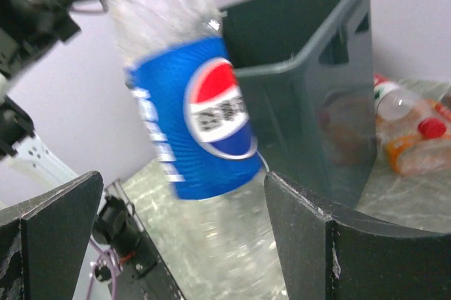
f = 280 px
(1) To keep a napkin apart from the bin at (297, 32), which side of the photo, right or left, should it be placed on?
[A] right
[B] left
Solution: B
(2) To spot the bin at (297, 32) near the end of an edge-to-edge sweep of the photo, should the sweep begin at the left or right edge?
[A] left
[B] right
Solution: A
